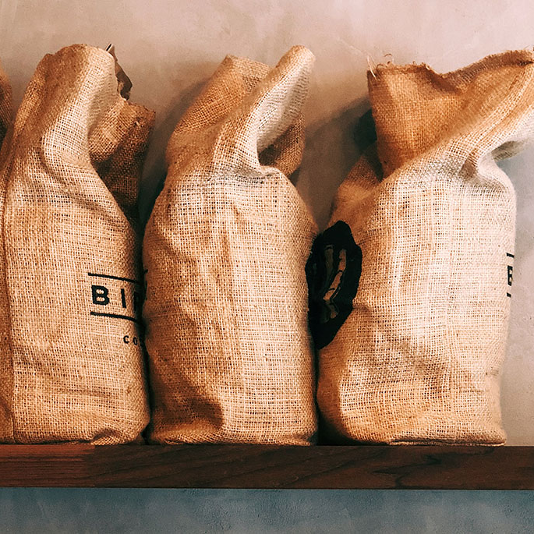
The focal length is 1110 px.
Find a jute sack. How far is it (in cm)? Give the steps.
Pixel: (65, 259)
Opposite edges: (58, 440), (77, 45)
Span in the image = sqrt((77 - 58)^2 + (440 - 45)^2) = 395 px
Real span: about 35.0 cm
Distance from the camera = focal length * real span / span in the image = 1110 * 35.0 / 395 = 98.4 cm
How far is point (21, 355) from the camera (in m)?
0.961
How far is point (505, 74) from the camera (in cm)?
104.2
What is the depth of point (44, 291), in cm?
96.6
